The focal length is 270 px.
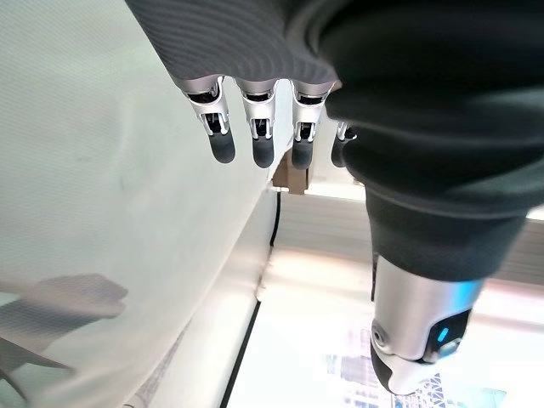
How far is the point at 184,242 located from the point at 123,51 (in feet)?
0.734

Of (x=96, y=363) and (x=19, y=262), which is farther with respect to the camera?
(x=96, y=363)

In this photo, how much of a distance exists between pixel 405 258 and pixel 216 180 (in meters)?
0.376

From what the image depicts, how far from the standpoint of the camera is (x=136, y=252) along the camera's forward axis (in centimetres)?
28.9

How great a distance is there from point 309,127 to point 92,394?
440 mm

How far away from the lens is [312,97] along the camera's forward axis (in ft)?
0.405

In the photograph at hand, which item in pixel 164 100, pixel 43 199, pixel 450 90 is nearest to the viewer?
pixel 450 90

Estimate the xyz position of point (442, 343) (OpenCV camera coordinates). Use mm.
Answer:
(40, 31, 68)

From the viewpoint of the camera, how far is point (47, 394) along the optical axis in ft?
1.030

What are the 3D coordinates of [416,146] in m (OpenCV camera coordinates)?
(0.027, -0.015, 0.053)

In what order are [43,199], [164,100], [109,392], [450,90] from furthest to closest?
1. [109,392]
2. [164,100]
3. [43,199]
4. [450,90]

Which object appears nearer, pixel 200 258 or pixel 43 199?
pixel 43 199

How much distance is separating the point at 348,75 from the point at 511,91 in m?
0.030

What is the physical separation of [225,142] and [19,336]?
11.87 inches

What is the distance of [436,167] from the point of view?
5.2 centimetres

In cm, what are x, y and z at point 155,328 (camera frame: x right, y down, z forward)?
(-17.8, 15.1, 36.8)

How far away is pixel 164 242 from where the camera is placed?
32.3cm

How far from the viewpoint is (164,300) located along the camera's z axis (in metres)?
0.360

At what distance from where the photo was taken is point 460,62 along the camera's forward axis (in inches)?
1.85

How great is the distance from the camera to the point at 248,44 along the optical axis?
73mm

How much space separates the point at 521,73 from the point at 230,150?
0.137 m

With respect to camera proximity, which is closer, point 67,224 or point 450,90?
point 450,90

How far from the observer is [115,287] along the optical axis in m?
0.283
